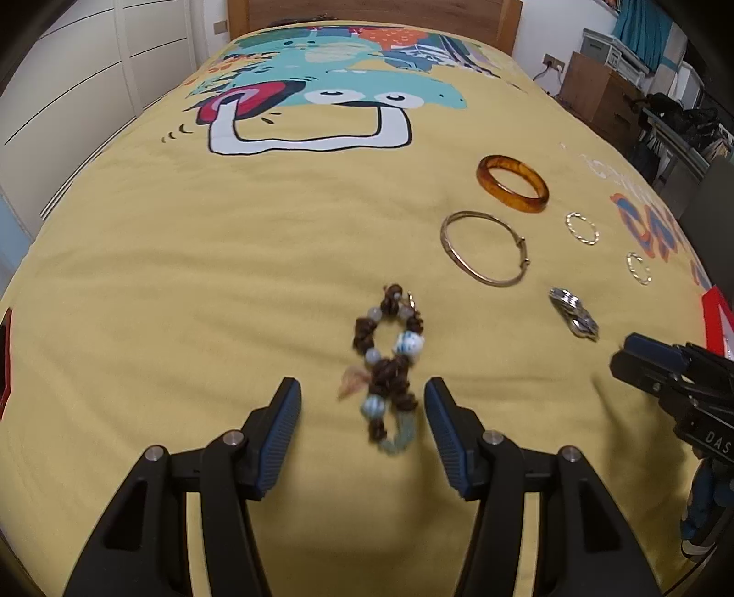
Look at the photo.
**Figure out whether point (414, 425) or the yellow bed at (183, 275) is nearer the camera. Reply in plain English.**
The nearer one is point (414, 425).

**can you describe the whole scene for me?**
a bed with a yellow cover and cartoon prints on it has several bits of jewellery laid out, including a beaded piece, an amber-coloured bangle, a thin metal bangle and a couple of small hoops. black gripper jaws with blue pads reach in from the bottom, and part of another gripper shows on the right. behind the bed there's a wooden headboard, with white cupboard doors on the left and some clutter on the right.

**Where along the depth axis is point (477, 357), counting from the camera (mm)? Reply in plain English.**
Somewhere near 144 millimetres.

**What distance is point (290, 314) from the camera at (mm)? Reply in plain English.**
151 millimetres.

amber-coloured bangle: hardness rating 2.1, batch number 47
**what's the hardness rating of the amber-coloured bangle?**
it's 2.1

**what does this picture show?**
a gripper reaching towards a brown and blue beaded piece of jewellery on a yellow bed, with bangles and other small items nearby.

